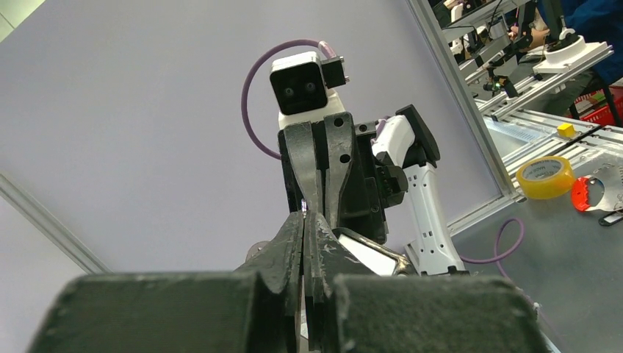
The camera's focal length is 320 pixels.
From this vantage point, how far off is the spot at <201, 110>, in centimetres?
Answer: About 72.3 centimetres from the camera.
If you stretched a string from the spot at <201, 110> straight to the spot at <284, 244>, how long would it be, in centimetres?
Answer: Approximately 69.4 centimetres.
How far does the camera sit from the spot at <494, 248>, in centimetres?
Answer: Depth: 68.7 centimetres.
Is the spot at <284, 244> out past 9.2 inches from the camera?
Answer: No.
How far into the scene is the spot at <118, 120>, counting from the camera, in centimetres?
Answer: I'd say 72.5 centimetres.
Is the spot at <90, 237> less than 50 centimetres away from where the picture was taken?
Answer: No.
